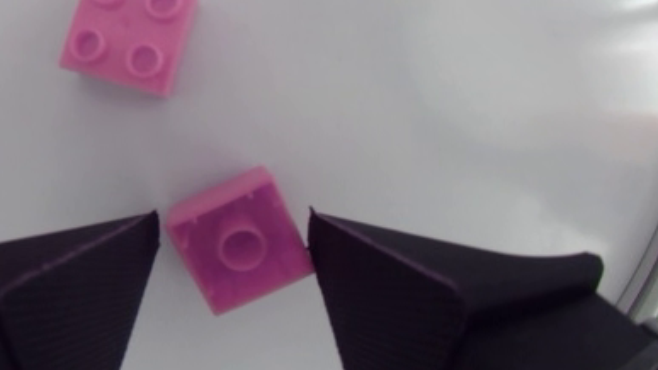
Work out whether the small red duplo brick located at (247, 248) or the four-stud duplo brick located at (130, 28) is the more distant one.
The small red duplo brick
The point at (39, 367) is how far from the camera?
Approximately 42 mm
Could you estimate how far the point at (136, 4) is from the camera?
Approximately 82 mm
